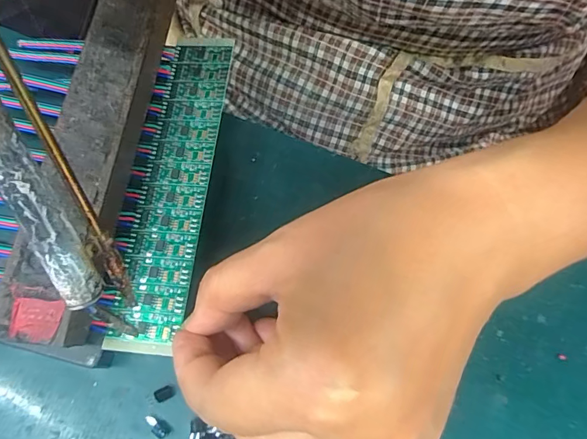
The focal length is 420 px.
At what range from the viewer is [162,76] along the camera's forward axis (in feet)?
0.733

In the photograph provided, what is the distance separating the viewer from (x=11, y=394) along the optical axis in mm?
183

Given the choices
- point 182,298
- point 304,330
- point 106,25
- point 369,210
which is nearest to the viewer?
point 304,330

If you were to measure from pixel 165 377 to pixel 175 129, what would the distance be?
0.119m

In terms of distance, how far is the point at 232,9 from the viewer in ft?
0.937

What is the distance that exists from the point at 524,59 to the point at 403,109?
0.076 m

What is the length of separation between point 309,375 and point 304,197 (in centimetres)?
12.9

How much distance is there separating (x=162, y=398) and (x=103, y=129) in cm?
12.2

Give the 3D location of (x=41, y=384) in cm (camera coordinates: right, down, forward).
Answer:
(-11.1, 7.3, 18.6)

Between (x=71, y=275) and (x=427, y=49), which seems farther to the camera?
(x=427, y=49)

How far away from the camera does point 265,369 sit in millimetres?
111

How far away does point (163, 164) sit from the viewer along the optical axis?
0.205 meters

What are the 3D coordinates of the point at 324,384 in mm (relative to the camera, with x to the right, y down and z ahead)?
(7, 40, 102)

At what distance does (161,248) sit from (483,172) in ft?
0.443

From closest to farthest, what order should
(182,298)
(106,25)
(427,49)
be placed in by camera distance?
(182,298) < (106,25) < (427,49)

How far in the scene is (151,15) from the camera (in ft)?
0.697

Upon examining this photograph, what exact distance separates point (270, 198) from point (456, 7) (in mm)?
120

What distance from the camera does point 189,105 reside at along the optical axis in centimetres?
21.6

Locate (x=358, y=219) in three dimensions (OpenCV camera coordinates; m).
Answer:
(0.020, 0.000, 0.129)

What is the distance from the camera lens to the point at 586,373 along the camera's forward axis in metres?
0.196

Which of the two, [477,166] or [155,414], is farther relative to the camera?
[155,414]

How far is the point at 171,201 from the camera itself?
7.78 inches

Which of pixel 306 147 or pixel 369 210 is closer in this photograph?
pixel 369 210
